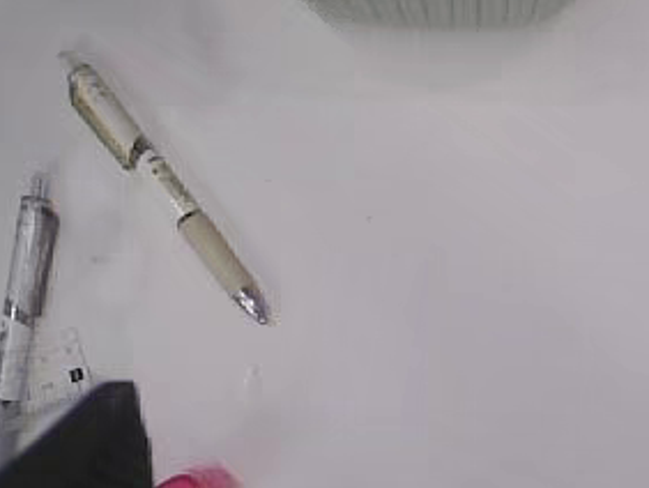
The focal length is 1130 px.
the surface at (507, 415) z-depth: 44.8 cm.
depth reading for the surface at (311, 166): 47.9 cm.
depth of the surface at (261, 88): 48.9 cm.
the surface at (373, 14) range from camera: 46.0 cm.
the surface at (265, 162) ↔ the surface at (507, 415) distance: 14.6 cm.
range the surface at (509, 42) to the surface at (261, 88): 10.9 cm.
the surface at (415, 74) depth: 48.0 cm.
